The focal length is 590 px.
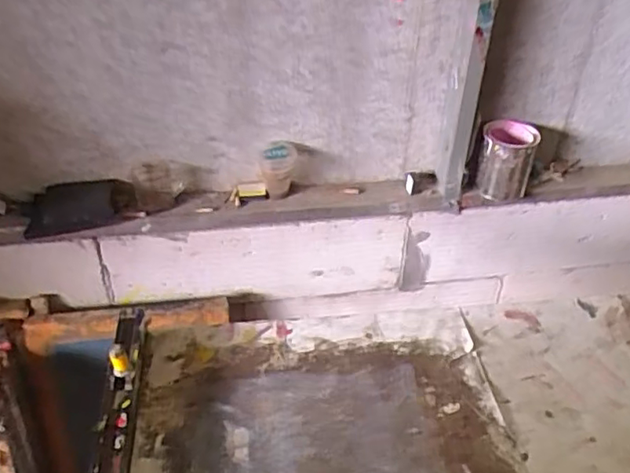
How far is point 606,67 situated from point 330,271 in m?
0.708

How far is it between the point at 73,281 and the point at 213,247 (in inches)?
10.67

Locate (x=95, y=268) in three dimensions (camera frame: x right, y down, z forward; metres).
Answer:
(-0.416, 0.060, 1.158)

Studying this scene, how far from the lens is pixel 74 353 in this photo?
3.957ft

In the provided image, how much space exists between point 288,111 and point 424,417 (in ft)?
2.209

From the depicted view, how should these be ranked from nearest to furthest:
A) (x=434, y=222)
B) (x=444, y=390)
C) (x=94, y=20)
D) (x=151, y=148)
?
(x=444, y=390), (x=94, y=20), (x=151, y=148), (x=434, y=222)

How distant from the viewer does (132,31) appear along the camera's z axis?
3.266 feet

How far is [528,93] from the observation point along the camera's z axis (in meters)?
1.162

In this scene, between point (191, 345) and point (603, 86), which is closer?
point (191, 345)

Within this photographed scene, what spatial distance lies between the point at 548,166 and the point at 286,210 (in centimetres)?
59.5

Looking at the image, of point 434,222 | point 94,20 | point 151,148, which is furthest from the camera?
point 434,222

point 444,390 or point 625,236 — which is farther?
point 625,236

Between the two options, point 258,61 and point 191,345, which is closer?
point 191,345

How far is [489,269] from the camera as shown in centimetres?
132.9

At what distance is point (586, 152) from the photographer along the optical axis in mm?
1286

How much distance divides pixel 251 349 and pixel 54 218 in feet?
2.041

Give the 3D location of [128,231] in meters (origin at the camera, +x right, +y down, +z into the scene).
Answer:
(-0.345, -0.009, 1.127)

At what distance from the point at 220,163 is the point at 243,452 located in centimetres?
67.6

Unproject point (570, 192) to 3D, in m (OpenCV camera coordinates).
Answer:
(0.552, -0.094, 1.249)

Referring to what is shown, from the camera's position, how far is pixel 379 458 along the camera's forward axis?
0.568 meters

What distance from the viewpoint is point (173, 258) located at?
1162mm

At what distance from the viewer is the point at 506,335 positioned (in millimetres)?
688

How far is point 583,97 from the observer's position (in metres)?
1.207
